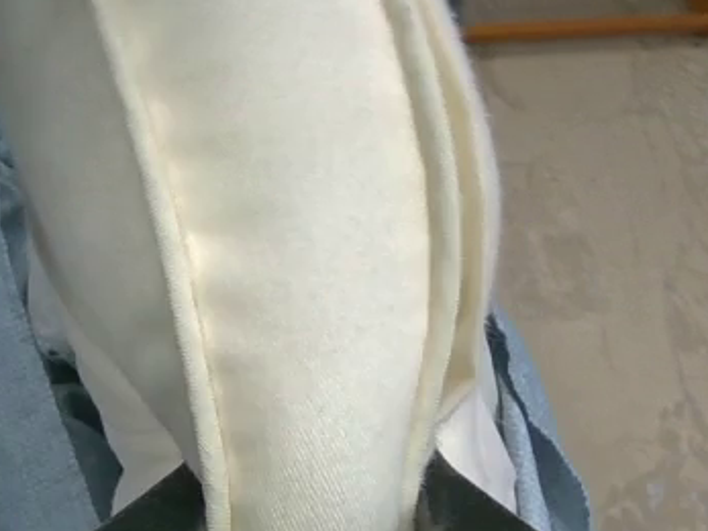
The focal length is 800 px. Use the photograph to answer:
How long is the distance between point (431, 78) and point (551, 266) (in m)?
0.538

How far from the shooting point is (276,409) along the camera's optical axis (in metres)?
0.100

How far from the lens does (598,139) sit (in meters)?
0.698

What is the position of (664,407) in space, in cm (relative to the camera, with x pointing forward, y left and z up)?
(60.3, -23.3, -10.7)

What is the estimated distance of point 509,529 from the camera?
0.085 m

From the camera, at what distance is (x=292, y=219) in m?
0.104

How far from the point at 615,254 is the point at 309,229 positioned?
589 millimetres

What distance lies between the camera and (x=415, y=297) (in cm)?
10.9

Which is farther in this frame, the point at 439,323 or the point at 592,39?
the point at 592,39

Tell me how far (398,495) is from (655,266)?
60.9 cm

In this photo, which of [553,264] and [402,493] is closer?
[402,493]

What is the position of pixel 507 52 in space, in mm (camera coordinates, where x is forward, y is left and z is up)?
(717, -132, 184)

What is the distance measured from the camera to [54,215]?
0.407 ft

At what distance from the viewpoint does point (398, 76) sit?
4.47 inches

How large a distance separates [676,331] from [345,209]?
1.931 ft

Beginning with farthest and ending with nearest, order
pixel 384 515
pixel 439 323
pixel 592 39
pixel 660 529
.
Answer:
pixel 592 39 > pixel 660 529 > pixel 439 323 > pixel 384 515

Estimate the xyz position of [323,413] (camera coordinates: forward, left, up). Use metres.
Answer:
(0.100, 0.004, -0.019)

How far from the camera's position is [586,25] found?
721 mm

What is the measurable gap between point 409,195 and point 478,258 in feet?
0.064

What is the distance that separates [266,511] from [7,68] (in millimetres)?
80

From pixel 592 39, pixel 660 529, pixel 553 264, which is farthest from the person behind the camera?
pixel 592 39

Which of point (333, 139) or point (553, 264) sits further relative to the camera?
point (553, 264)

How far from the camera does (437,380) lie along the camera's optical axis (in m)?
0.113
